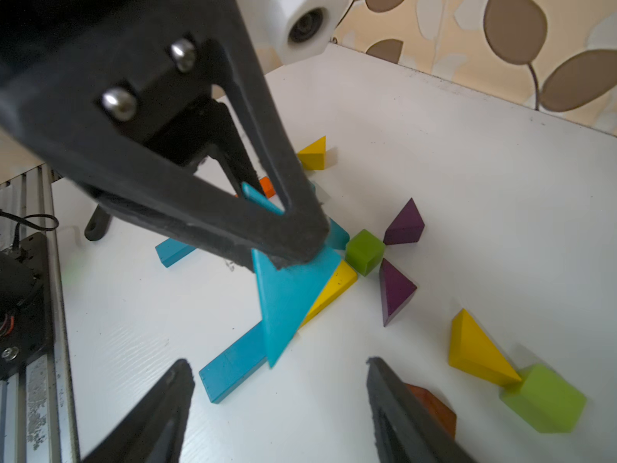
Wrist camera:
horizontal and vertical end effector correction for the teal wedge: 0.5 cm right; 2.8 cm up
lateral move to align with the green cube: 9.3 cm right
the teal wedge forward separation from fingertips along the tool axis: 0.7 cm
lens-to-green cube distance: 27.6 cm
